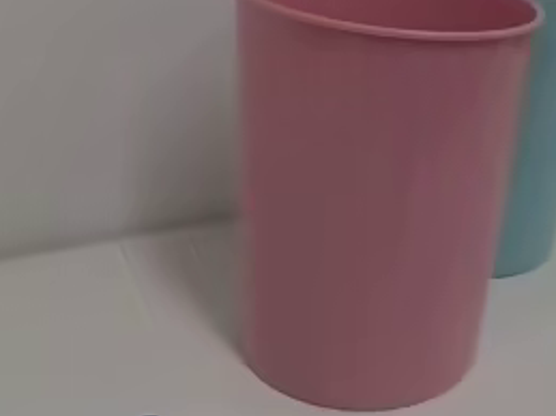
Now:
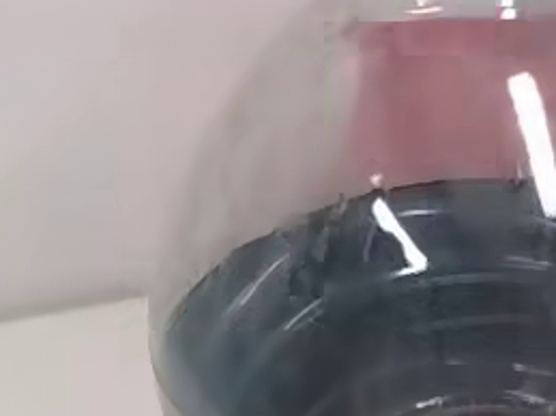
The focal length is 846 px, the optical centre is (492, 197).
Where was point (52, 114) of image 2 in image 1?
out of view
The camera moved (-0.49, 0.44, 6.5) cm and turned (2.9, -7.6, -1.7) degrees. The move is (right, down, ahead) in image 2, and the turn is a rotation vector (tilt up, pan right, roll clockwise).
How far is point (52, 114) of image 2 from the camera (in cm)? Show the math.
Same point in image 1: out of view, so can't triangulate
Estimated depth ≈ 47.3 cm
